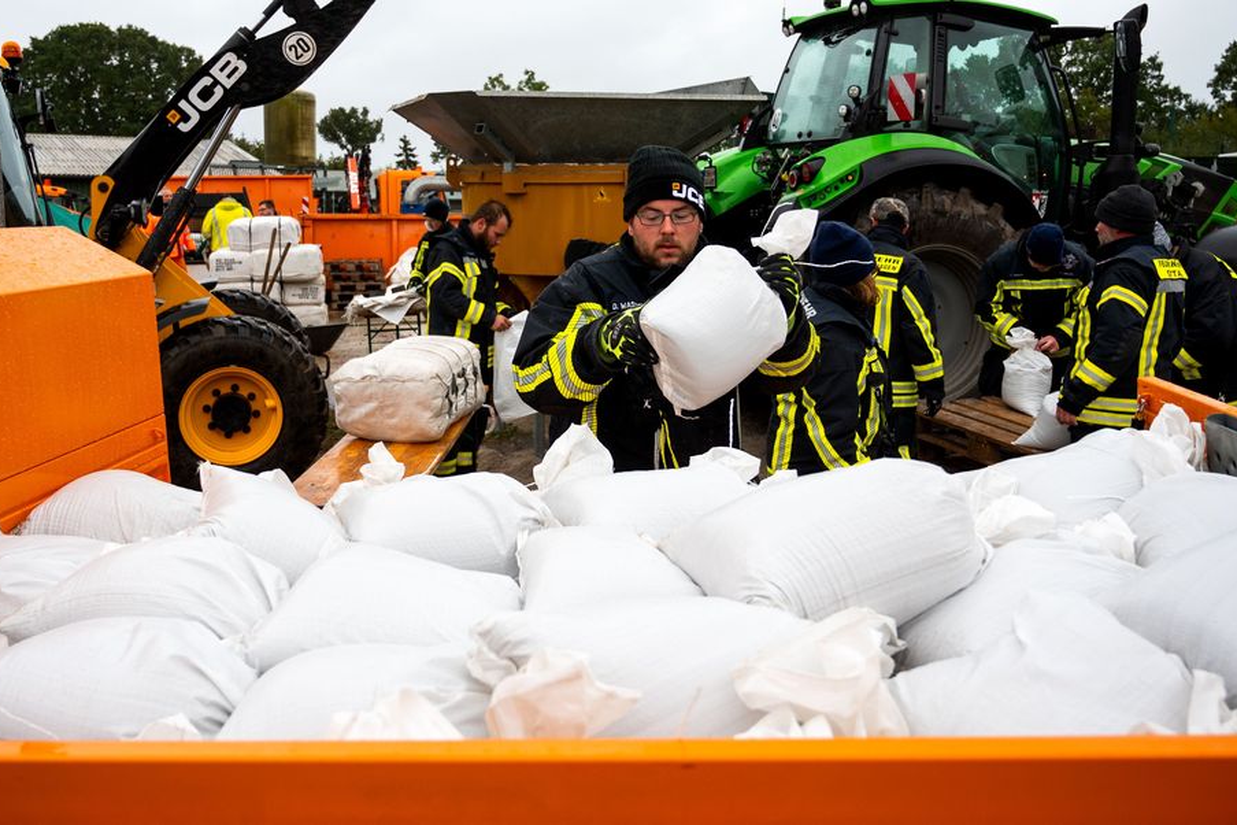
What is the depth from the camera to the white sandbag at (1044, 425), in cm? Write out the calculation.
Edges: (1050, 393), (1050, 450)
True span parallel to the image plane ≈ 26.0 cm
Apparent span = 450 - 393 = 57 px
Focal length ≈ 1040 px
Distance from the camera = focal length * true span / apparent span = 1040 * 26.0 / 57 = 474.4 cm
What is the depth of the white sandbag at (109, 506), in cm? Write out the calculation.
Edges: (36, 506), (197, 520)
True span parallel to the image plane ≈ 34.1 cm
Apparent span = sqrt((197 - 36)^2 + (520 - 506)^2) = 162 px
Distance from the camera = focal length * true span / apparent span = 1040 * 34.1 / 162 = 218.9 cm
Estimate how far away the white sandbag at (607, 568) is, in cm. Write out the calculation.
Edges: (522, 607), (697, 587)
True span parallel to the image plane ≈ 28.4 cm
Apparent span = sqrt((697 - 522)^2 + (607 - 587)^2) = 176 px
Distance from the camera = focal length * true span / apparent span = 1040 * 28.4 / 176 = 167.8 cm
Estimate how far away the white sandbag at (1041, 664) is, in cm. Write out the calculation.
Edges: (890, 681), (1193, 681)
True span parallel to the image plane ≈ 36.5 cm
Apparent span = 1193 - 890 = 303 px
Distance from the camera = focal length * true span / apparent span = 1040 * 36.5 / 303 = 125.3 cm
